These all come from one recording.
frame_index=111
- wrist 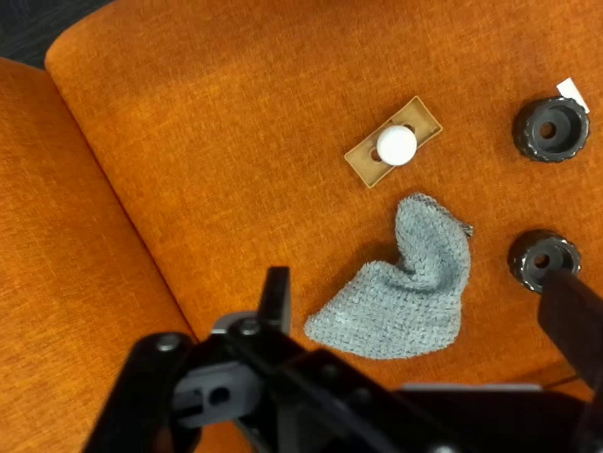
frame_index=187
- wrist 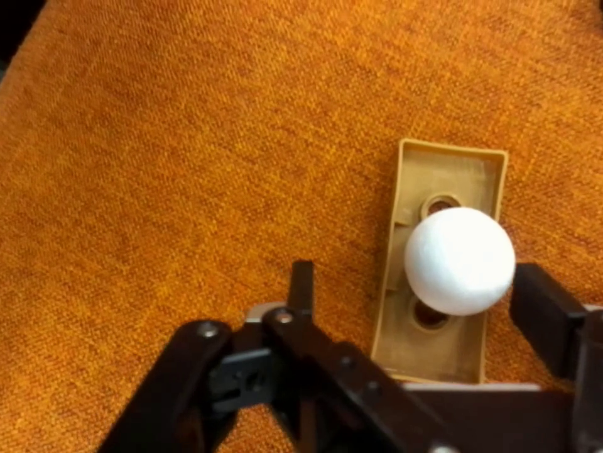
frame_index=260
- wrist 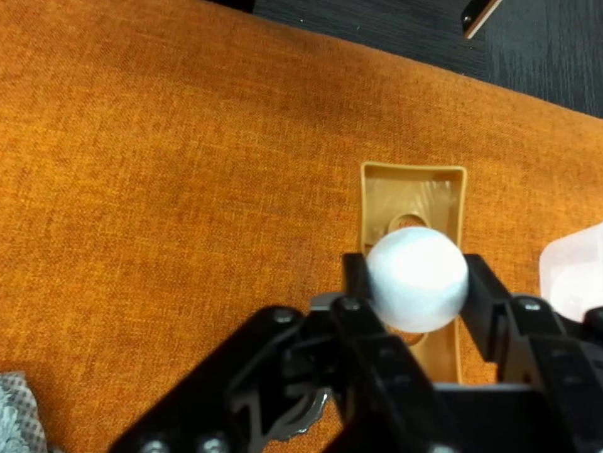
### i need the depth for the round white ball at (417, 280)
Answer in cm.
14.3 cm.

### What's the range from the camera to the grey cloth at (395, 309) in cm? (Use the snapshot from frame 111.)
41.4 cm.

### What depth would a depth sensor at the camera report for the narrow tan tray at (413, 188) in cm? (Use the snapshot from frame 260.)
18.6 cm.

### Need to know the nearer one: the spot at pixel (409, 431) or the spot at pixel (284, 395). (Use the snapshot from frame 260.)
The spot at pixel (409, 431).

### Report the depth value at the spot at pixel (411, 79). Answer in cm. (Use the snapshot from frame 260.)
36.4 cm.

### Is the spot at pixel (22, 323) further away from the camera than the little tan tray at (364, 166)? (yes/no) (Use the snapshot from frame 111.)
No.

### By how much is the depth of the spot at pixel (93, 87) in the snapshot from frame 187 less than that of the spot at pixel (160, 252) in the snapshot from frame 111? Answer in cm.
29.4 cm.

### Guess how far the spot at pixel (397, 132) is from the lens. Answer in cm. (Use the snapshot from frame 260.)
34.8 cm.

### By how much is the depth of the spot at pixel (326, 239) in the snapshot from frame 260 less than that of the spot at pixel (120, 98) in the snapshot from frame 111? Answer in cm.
15.7 cm.

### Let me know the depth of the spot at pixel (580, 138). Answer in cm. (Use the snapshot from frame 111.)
40.2 cm.

